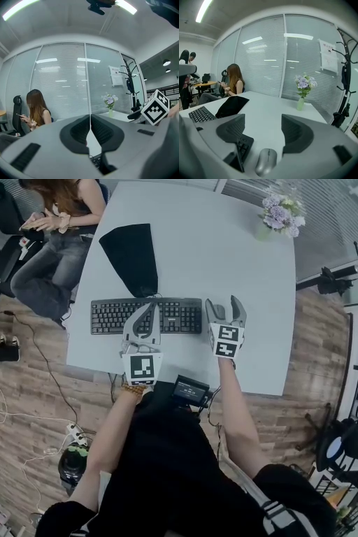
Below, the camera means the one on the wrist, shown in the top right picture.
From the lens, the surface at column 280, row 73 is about 70.4 cm away.
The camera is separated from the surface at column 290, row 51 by 60.1 cm.
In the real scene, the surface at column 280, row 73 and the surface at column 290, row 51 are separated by 33.2 cm, point to point.
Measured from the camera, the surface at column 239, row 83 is 71.7 cm away.
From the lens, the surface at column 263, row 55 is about 72.2 cm away.
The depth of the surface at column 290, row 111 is 42.7 cm.
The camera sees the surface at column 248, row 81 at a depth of 90.3 cm.
